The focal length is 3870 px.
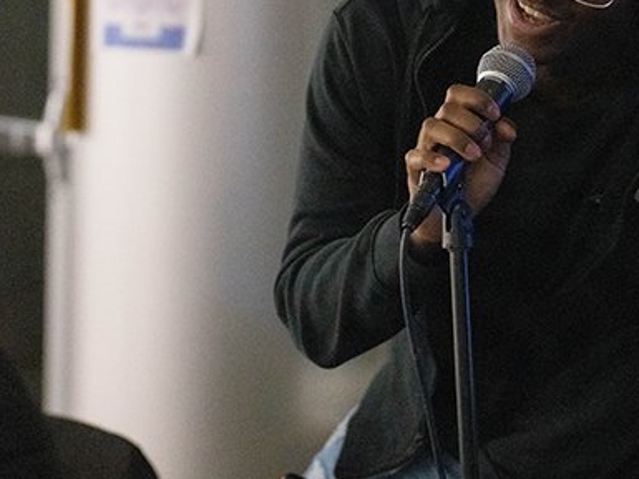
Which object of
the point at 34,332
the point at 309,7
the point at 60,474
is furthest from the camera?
the point at 34,332

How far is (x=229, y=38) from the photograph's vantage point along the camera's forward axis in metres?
6.85

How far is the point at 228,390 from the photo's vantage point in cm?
694

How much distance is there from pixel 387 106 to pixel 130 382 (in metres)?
3.20

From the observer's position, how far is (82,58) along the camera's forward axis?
7.40m

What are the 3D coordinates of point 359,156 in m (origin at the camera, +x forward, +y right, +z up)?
(4.08, 0.04, 0.09)

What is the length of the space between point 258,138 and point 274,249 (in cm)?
21

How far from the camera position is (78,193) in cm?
752

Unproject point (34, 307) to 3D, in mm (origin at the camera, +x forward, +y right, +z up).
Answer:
(10857, -801, -191)

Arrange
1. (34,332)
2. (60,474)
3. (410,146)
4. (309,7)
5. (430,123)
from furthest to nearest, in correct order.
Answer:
(34,332) > (309,7) > (60,474) > (410,146) > (430,123)

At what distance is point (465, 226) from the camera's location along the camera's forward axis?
327cm

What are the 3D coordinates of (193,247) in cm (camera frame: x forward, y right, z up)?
(699, -23, -2)

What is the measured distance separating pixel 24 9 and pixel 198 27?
3.49m

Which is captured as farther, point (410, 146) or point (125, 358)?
point (125, 358)

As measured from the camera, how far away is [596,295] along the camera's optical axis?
4.01 m

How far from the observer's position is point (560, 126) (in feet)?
13.0

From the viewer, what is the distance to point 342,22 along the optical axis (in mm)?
4099

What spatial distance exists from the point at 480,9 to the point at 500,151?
64 centimetres

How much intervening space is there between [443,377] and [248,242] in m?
2.82

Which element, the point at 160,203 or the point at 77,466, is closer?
the point at 77,466

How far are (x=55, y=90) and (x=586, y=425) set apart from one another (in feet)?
13.6

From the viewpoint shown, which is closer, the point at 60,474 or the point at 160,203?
the point at 60,474

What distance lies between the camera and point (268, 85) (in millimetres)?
6835
